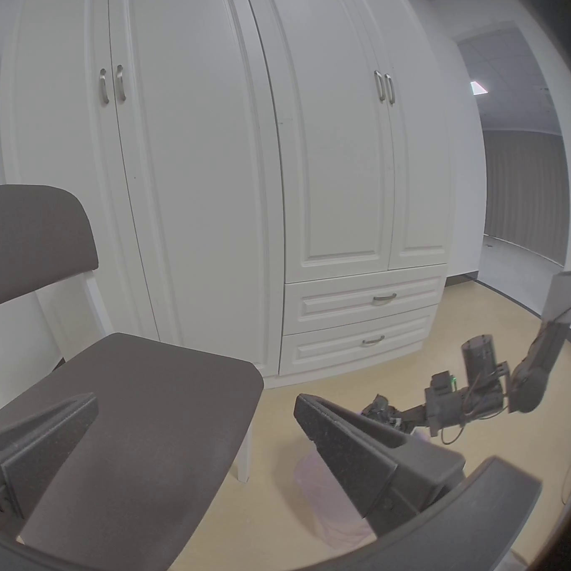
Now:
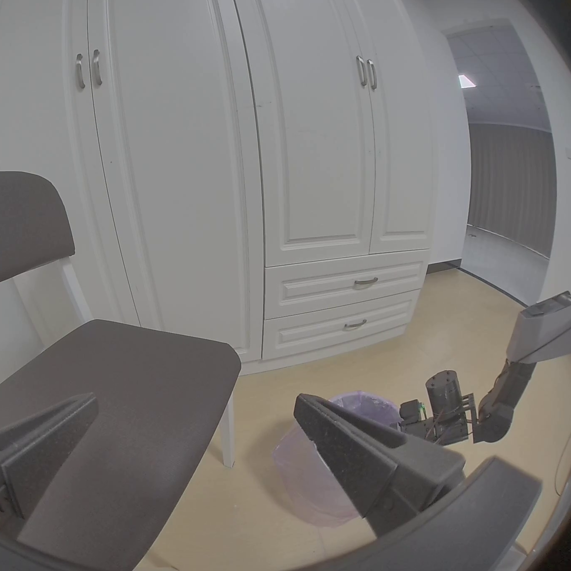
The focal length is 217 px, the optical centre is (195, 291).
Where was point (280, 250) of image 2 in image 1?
[301, 267]
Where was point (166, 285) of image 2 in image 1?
[186, 300]
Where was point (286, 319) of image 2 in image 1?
[305, 335]
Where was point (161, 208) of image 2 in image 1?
[183, 224]
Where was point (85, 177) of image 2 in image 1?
[109, 192]
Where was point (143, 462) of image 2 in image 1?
[169, 479]
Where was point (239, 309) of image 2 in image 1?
[258, 325]
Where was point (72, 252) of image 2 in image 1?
[96, 266]
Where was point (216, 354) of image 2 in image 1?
[239, 373]
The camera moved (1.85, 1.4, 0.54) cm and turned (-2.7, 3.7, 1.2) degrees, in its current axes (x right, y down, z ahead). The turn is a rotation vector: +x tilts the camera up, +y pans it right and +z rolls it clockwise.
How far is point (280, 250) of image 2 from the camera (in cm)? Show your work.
In image 1: (301, 267)
Lens distortion: too large to triangulate
Estimated depth ≈ 59.9 cm
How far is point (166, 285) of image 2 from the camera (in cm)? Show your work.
In image 1: (186, 300)
Lens distortion: small
Corrected for the turn = (186, 300) rotated by (2.7, -3.7, -1.2) degrees = (172, 290)
Disparity in x = 172 − 166 = 6 px, too small to triangulate
Estimated depth ≈ 62.6 cm
